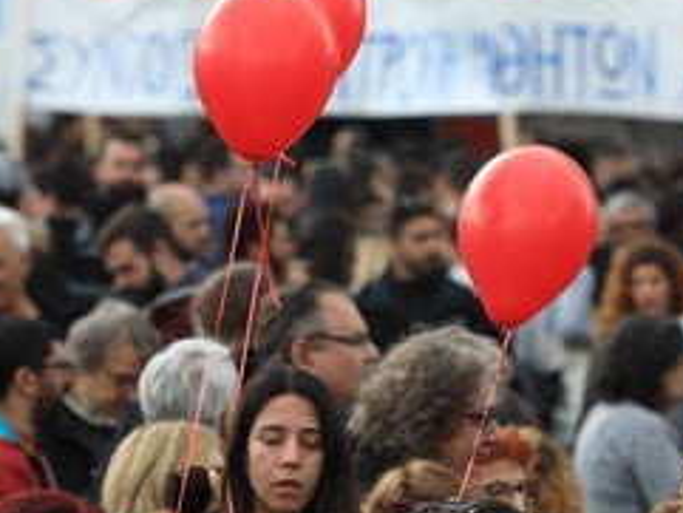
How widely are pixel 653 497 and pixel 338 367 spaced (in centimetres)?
183

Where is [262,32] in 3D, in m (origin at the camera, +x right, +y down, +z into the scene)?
(-0.19, -0.54, 14.95)

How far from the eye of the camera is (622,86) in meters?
25.3

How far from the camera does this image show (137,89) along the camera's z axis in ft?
89.8

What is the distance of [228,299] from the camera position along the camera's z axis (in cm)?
1798

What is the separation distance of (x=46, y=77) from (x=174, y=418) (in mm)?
12261

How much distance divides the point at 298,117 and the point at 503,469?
1.05m

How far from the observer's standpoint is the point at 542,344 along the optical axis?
80.5 feet

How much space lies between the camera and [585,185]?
619 inches

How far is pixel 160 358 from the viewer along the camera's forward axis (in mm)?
15903

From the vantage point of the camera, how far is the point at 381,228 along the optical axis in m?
29.6

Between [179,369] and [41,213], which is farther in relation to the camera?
[41,213]

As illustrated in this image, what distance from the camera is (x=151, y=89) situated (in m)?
27.3

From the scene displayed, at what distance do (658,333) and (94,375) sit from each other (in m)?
1.66

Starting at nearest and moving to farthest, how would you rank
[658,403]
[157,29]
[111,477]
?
[111,477] < [658,403] < [157,29]

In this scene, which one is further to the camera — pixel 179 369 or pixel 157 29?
pixel 157 29

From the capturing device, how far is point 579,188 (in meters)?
15.5

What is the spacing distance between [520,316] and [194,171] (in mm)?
17315

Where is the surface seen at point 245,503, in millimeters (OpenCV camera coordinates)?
(-210, 538, 13457)

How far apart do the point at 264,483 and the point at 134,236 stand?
30.2 ft

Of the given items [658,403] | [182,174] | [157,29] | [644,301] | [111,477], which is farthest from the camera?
[182,174]

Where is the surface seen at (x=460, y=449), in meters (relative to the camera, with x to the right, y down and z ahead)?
(0.29, 0.47, 15.00)

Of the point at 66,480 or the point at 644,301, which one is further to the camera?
the point at 644,301
